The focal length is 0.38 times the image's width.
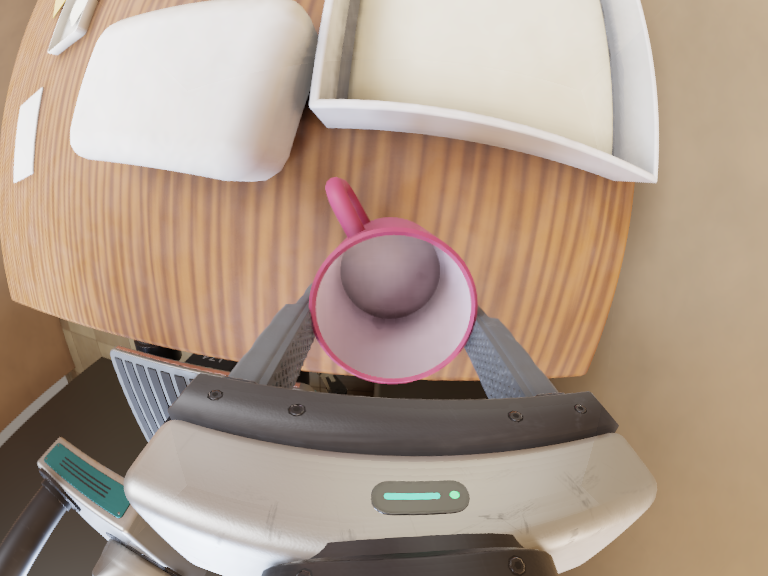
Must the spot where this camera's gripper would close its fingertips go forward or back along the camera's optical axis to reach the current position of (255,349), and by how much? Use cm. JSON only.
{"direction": "back", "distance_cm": 9.7}

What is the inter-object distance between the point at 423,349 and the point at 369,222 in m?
0.098

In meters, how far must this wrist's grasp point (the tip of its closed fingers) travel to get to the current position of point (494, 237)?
0.151

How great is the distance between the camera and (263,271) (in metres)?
0.298

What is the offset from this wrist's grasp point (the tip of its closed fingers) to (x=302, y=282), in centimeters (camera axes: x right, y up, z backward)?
(-9.2, 1.6, -9.5)

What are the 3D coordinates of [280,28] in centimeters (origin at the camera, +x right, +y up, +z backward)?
(-7.2, 18.0, -13.6)

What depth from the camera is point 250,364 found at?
10.0 cm

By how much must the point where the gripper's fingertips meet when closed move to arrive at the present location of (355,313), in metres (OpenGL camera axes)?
(-0.028, -0.010, -0.026)

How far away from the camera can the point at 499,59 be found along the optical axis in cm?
21.1

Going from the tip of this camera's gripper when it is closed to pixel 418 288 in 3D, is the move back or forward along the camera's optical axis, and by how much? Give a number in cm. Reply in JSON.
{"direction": "forward", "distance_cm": 3.4}

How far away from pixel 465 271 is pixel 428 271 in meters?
0.089

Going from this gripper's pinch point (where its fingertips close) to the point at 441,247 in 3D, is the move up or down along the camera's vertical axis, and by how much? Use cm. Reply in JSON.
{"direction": "up", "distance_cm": 3.1}

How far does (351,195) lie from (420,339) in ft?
0.369

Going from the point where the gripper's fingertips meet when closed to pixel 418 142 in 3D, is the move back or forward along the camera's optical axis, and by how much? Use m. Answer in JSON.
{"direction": "forward", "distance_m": 0.050}

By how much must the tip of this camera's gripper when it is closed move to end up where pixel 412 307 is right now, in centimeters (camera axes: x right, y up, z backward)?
(2.0, -0.6, -3.9)

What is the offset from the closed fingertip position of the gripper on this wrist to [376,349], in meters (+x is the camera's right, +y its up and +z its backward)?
(-0.010, -0.032, 0.007)

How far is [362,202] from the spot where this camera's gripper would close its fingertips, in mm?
120

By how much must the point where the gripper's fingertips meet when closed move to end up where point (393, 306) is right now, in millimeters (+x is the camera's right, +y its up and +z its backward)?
(3, -5, -39)

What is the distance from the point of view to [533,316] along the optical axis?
0.318 metres

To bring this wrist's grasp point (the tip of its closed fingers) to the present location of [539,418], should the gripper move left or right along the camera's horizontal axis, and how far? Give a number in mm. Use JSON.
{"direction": "right", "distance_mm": 39}
